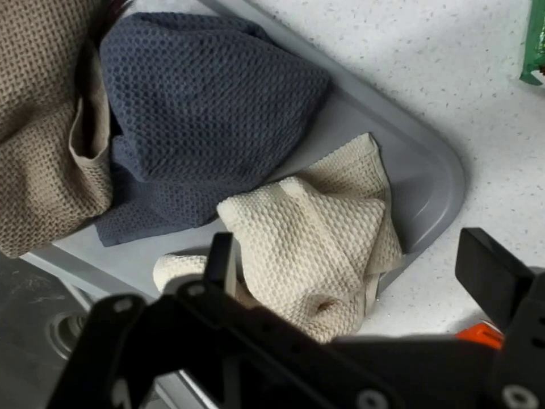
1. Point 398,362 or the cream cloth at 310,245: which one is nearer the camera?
point 398,362
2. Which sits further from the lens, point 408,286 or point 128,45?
point 408,286
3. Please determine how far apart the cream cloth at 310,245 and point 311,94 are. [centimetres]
10.8
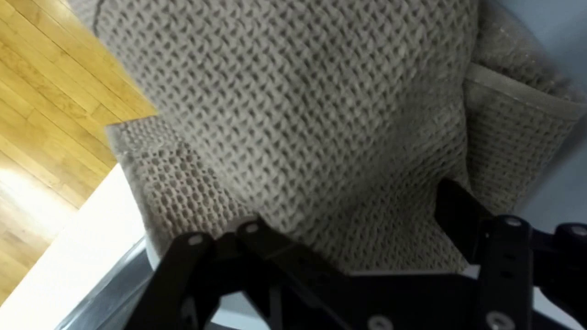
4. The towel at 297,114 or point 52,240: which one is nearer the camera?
towel at 297,114
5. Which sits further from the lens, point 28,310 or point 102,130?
point 102,130
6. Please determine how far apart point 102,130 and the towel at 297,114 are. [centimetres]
116.0
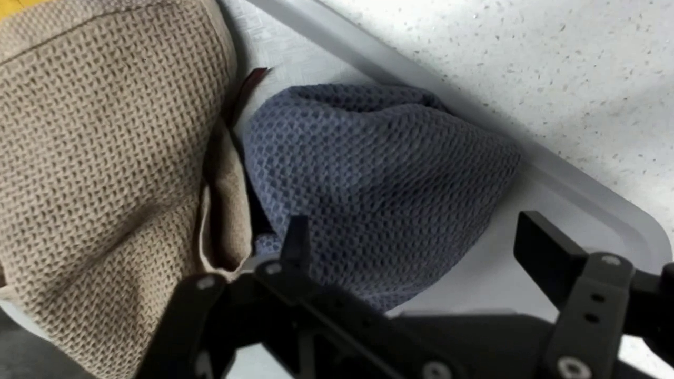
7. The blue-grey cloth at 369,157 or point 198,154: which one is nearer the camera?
blue-grey cloth at 369,157
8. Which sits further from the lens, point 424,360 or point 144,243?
point 144,243
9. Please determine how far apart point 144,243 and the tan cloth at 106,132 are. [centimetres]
6.6
